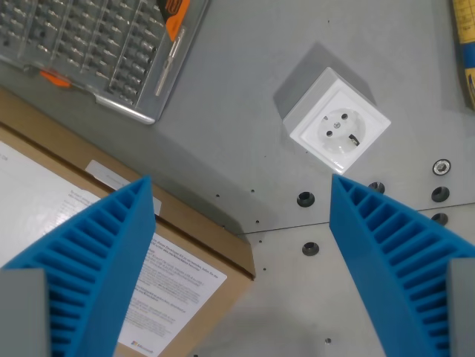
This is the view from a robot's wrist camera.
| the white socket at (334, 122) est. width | 73 mm. |
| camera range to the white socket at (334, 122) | 386 mm. |
